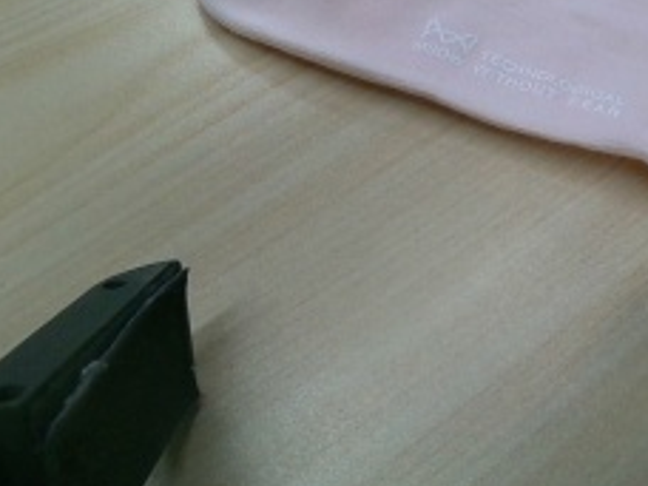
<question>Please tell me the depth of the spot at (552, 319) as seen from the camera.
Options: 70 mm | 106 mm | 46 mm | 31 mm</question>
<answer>106 mm</answer>
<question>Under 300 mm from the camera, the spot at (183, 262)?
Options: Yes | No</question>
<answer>Yes</answer>
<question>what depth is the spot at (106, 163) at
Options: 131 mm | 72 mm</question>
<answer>131 mm</answer>
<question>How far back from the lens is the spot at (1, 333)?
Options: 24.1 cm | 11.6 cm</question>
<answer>11.6 cm</answer>
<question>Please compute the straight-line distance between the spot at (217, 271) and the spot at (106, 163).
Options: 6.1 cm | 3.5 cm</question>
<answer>3.5 cm</answer>
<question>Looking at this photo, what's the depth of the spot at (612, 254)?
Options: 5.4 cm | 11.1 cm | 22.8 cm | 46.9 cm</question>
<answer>11.1 cm</answer>
